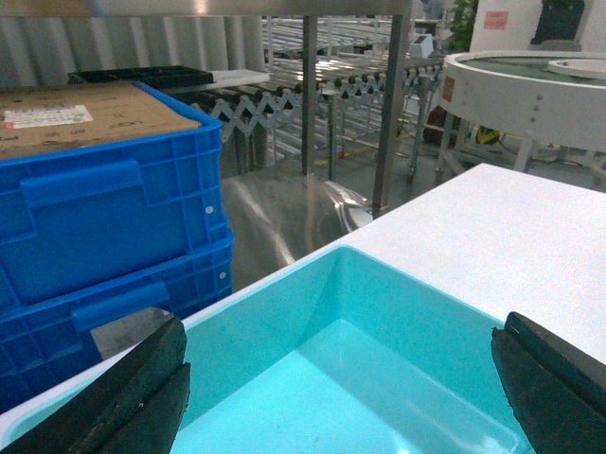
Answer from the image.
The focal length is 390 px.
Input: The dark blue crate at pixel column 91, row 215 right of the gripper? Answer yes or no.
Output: no
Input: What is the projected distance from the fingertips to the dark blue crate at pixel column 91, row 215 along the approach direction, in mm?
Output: The dark blue crate at pixel column 91, row 215: 289 mm.
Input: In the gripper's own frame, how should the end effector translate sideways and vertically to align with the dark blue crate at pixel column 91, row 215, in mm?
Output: Go 241 mm to the left and 117 mm down.
